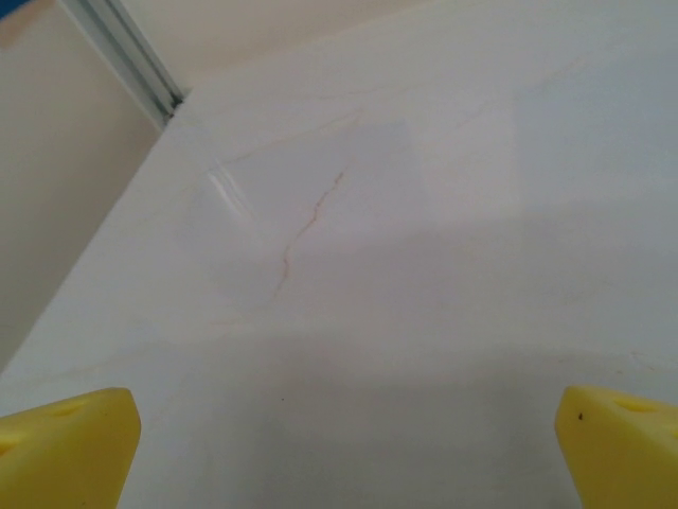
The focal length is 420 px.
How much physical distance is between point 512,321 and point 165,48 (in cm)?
49.7

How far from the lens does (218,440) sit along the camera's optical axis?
0.172m

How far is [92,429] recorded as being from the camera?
8.3cm

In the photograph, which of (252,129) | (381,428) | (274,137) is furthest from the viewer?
(252,129)

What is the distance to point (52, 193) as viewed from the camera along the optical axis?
1.237 feet

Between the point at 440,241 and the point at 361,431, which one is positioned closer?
the point at 361,431

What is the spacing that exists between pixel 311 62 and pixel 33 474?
0.402 meters

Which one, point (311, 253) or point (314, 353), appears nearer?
point (314, 353)

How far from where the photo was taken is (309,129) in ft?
1.034

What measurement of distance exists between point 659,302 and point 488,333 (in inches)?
2.32

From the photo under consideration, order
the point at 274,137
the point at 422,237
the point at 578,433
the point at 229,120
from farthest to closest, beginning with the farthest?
the point at 229,120, the point at 274,137, the point at 422,237, the point at 578,433

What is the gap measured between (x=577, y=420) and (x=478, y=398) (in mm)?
65

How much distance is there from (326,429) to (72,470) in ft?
0.320

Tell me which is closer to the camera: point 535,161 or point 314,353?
point 314,353

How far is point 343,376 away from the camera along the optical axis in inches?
6.73

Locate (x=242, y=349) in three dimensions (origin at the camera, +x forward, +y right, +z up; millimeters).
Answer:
(199, -47, -47)

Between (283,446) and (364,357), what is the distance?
0.153ft

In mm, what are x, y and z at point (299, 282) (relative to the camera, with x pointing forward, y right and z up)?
(215, -21, -16)

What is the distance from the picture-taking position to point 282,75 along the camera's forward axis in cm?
40.6

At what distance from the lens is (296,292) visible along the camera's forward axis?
0.211 metres

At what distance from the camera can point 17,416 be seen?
3.09 inches

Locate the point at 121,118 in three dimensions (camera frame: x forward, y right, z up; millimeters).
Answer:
(469, -248, 152)

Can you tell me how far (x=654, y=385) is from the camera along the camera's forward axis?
13.1 cm
